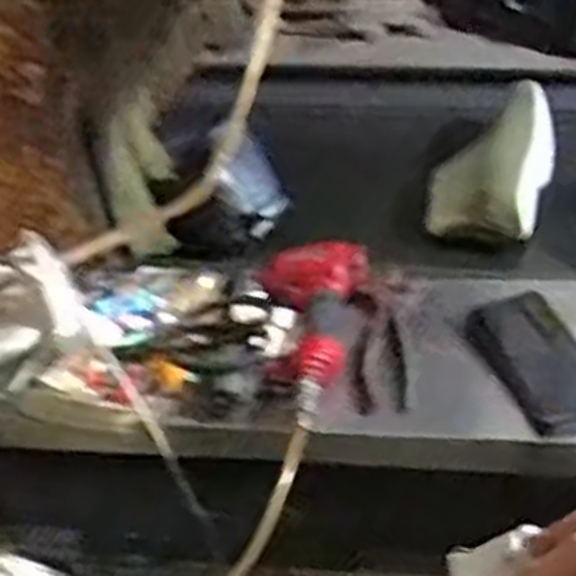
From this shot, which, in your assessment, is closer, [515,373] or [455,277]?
[515,373]

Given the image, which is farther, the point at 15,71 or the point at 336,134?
the point at 336,134

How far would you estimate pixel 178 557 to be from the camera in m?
1.59

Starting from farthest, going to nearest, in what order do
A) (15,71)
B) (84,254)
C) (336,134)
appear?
(336,134), (84,254), (15,71)

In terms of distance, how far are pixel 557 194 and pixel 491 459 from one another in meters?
0.41

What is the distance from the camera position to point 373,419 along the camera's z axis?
0.92 meters

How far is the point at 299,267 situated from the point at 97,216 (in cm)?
22.5

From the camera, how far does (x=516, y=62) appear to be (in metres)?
1.39

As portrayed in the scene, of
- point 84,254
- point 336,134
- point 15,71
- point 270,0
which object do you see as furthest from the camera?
point 336,134

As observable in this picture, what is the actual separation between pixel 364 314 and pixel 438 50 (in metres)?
0.53

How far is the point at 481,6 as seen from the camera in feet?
4.62

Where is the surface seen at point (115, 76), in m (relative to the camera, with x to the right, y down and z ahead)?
(-0.175, -0.216, 1.066)

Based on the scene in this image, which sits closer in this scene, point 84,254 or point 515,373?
point 515,373

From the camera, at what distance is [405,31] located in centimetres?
148.7

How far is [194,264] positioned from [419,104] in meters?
0.42

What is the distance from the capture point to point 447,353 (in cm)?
97.2

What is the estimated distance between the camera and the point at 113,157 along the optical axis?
1.10 m

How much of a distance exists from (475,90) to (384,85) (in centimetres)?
12.5

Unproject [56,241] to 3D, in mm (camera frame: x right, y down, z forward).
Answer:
(-249, -49, 1120)

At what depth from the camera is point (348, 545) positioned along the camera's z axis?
1398mm

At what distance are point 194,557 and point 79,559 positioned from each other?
0.17 m

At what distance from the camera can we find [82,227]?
3.605 feet

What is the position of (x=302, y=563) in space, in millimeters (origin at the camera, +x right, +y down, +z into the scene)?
(21, 396, 1413)
